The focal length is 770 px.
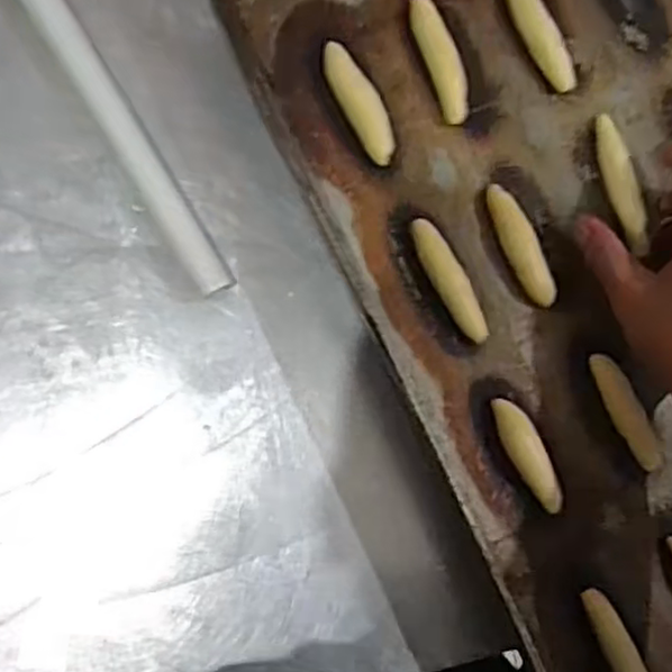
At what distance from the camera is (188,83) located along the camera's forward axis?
1.387 ft

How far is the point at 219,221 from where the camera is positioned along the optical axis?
421mm

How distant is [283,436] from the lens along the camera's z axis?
421mm

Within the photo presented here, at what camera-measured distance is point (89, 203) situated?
41.6cm

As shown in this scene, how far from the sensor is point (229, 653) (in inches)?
16.13

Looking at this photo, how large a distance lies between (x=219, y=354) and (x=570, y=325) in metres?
0.200

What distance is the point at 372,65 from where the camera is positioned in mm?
439

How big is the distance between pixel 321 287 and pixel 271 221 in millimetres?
45

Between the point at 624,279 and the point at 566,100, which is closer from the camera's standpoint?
the point at 624,279

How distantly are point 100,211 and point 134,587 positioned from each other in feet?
0.664

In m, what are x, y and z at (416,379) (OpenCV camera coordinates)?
(0.045, 0.024, 0.430)

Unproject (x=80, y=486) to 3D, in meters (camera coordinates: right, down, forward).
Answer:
(-0.137, 0.080, 0.410)

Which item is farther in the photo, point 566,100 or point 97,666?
point 566,100

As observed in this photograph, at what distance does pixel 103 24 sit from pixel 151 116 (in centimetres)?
5.6

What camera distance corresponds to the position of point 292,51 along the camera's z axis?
0.429 metres

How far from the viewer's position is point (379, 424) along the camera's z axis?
1.409ft

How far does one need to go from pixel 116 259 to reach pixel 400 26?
0.684 feet

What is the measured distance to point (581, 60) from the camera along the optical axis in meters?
0.456

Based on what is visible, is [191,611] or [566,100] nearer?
[191,611]

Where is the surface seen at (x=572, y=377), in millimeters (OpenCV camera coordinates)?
(137, 24, 440)

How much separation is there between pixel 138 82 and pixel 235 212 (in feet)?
0.277
